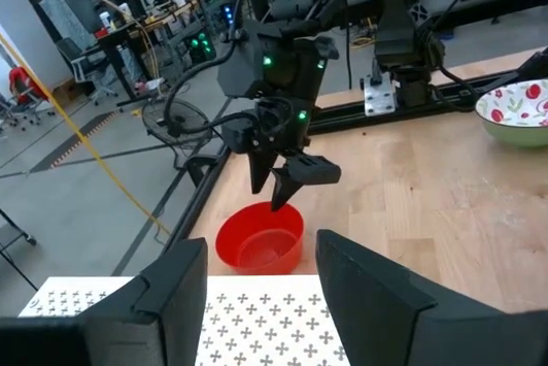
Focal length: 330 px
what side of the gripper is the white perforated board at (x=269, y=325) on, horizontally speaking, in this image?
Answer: right
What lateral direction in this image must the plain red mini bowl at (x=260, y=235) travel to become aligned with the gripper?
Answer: left
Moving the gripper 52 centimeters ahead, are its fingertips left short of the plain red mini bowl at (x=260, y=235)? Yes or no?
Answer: no
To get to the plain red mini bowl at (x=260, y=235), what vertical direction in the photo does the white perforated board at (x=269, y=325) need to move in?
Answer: up
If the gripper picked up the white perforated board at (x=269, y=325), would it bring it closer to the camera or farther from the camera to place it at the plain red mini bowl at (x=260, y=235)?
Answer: farther
